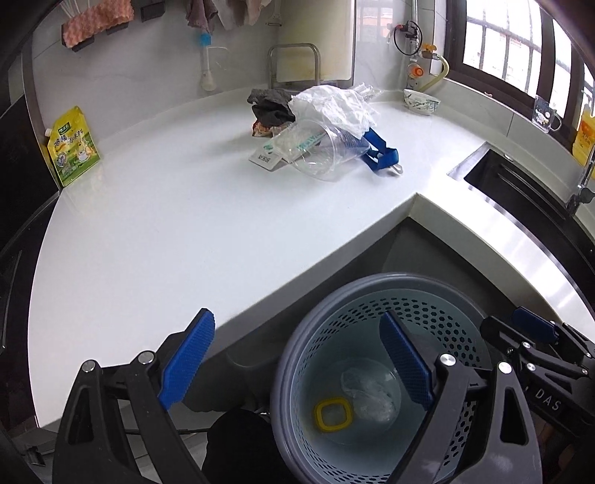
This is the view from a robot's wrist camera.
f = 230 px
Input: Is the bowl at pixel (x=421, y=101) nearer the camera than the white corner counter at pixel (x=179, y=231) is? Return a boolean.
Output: false
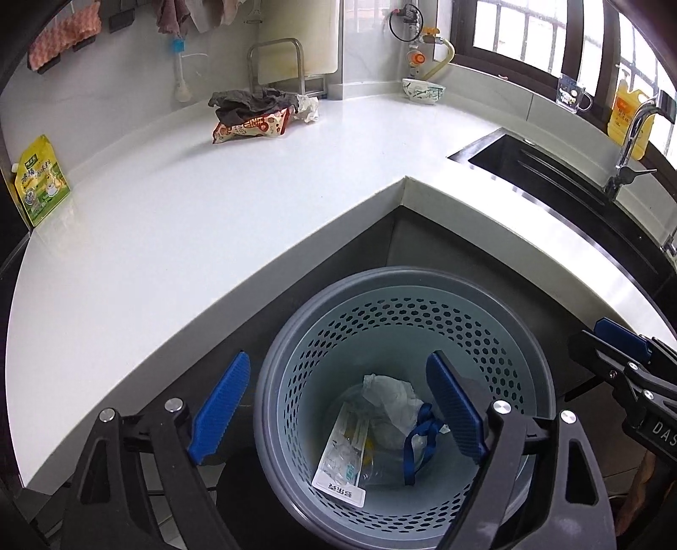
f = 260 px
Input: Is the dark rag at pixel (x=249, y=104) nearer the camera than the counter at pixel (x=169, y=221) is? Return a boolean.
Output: false
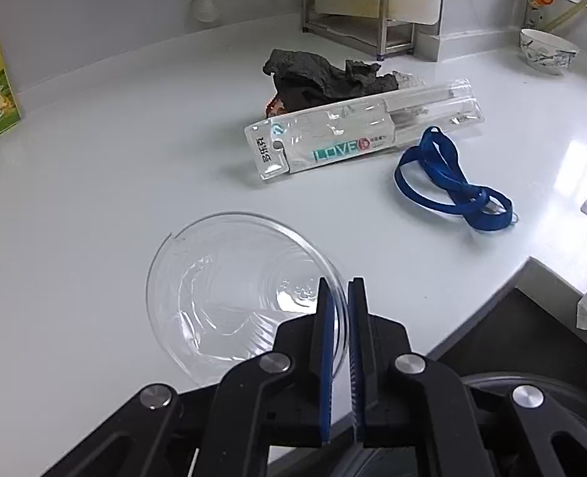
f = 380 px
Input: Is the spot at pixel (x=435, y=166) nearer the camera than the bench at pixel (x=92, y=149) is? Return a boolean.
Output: true
